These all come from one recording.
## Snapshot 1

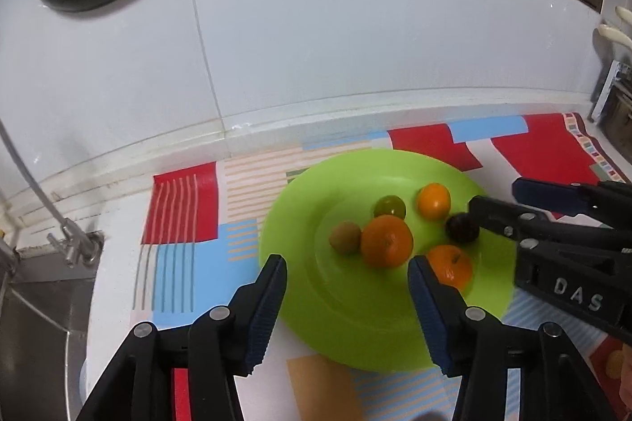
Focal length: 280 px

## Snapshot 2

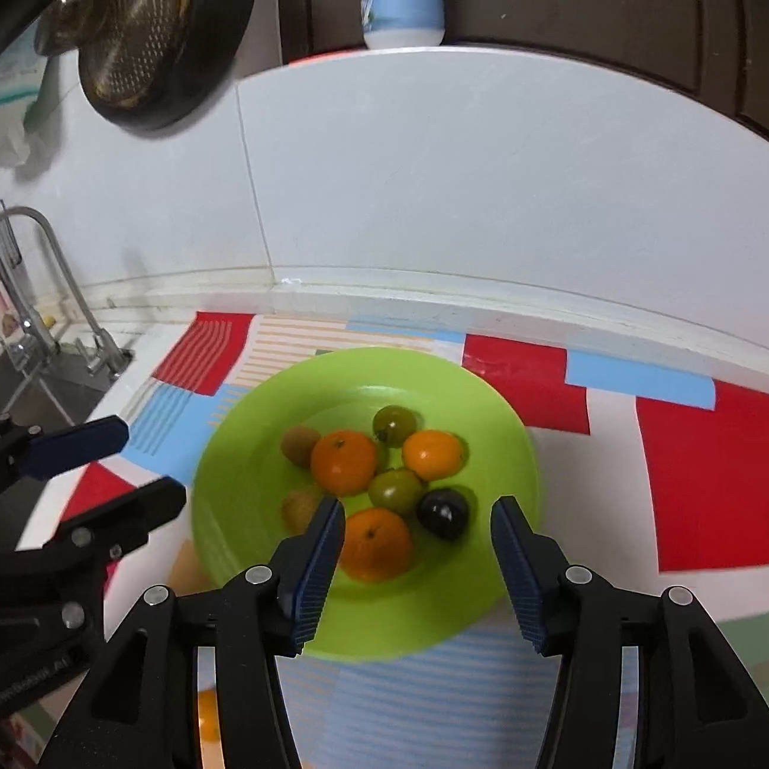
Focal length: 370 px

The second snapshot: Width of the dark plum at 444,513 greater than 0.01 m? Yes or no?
yes
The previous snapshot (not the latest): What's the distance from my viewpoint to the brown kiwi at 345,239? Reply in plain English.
Roughly 0.213 m from the viewpoint.
